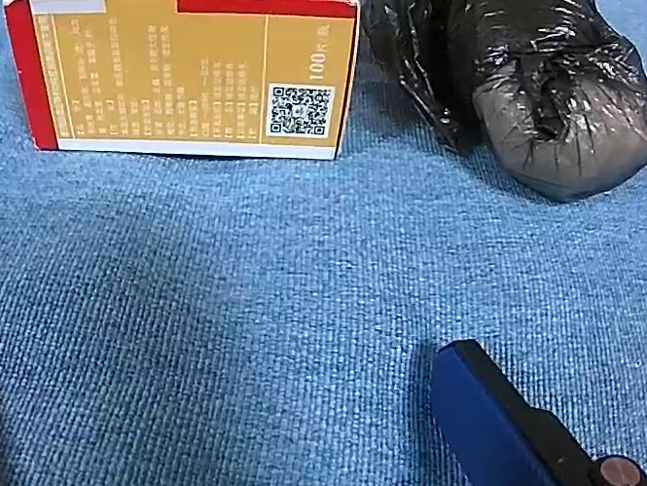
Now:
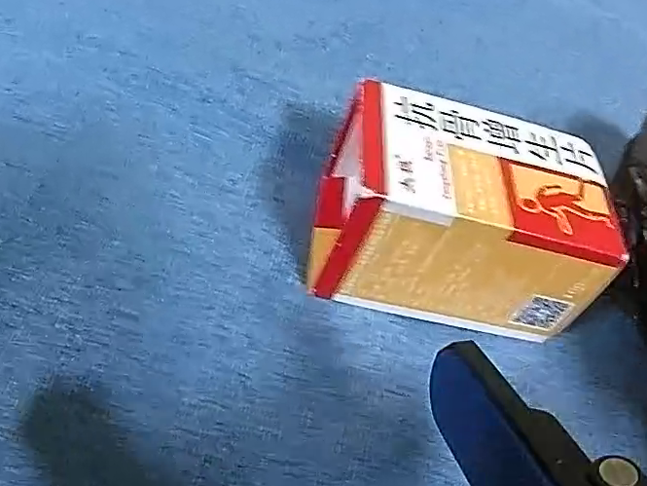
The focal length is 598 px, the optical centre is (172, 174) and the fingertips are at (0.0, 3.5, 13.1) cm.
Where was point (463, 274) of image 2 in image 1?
[166, 75]
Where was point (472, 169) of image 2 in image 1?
out of view
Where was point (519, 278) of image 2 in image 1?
[234, 64]
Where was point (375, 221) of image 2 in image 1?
[36, 37]
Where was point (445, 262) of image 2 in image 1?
[137, 65]
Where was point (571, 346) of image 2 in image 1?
[376, 160]
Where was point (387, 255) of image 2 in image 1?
[73, 74]
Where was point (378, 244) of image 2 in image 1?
[56, 64]
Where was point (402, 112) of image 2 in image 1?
out of view
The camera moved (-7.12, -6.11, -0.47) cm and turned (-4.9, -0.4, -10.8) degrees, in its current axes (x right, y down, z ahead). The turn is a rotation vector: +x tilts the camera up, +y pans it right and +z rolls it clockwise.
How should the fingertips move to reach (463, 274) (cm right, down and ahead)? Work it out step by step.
Match in image 1: (166, 75)
Lens distortion: too large to triangulate
Estimated depth ~ 14.1 cm
Right of the camera ~ 7.6 cm
Down from the camera ~ 2.6 cm
From the fingertips = (right, down, depth) - fingertips = (7.6, 2.6, 14.1) - (0.0, 3.5, 13.1) = (7.6, -0.9, 1.0) cm
Is that point where the fingertips would close? no
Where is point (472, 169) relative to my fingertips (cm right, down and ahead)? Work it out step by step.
Match in image 1: out of view, so can't triangulate
Estimated depth ~ 13.9 cm
Right of the camera ~ 7.7 cm
Down from the camera ~ -0.1 cm
From the fingertips = (right, down, depth) - fingertips = (7.7, -0.1, 13.9) - (0.0, 3.5, 13.1) = (7.7, -3.6, 0.8) cm
Is that point where the fingertips would close? no
